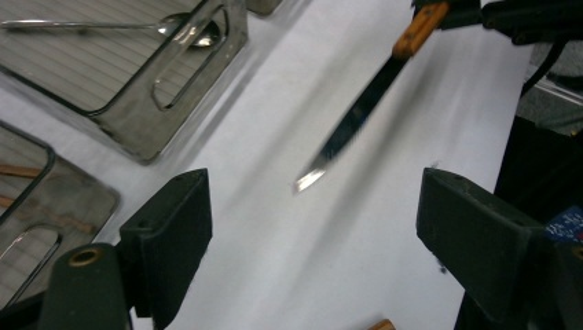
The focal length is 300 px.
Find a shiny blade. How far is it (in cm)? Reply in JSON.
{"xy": [377, 91], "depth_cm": 17.9}
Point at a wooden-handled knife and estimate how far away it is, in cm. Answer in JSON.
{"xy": [428, 18], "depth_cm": 18.6}
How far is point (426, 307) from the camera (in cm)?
20.0
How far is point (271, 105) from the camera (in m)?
0.251
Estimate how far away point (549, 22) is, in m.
0.179
